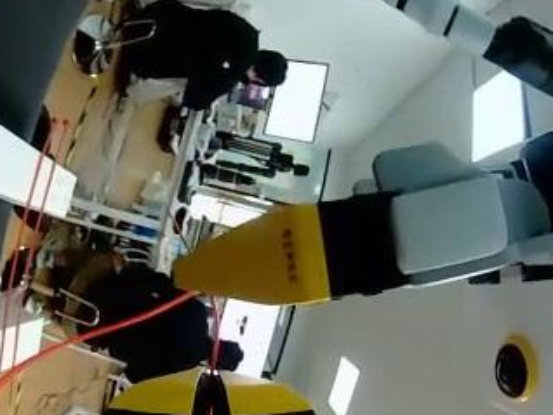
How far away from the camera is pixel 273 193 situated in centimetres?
590.0

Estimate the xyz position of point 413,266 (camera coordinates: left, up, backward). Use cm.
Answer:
(-3.5, -1.5, -8.9)

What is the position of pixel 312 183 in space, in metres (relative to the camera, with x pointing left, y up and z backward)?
(-0.579, 0.390, -5.902)

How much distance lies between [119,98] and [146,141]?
1.06 meters

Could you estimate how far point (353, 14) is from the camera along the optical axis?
2835mm

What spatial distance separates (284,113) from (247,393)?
8.267 ft

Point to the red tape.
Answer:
(14,374)

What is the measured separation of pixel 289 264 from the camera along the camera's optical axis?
3.88 inches

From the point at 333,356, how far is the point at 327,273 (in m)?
4.54

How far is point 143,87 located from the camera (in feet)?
6.97

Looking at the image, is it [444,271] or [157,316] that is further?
[157,316]

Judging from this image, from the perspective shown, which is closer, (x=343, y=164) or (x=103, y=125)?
(x=103, y=125)

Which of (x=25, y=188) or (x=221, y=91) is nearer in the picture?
(x=25, y=188)

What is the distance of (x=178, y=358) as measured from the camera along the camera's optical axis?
1.58m

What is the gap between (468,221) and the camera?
8.6cm

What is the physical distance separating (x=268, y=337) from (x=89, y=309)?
115.8 cm

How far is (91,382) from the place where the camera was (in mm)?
3166

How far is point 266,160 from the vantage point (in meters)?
4.19
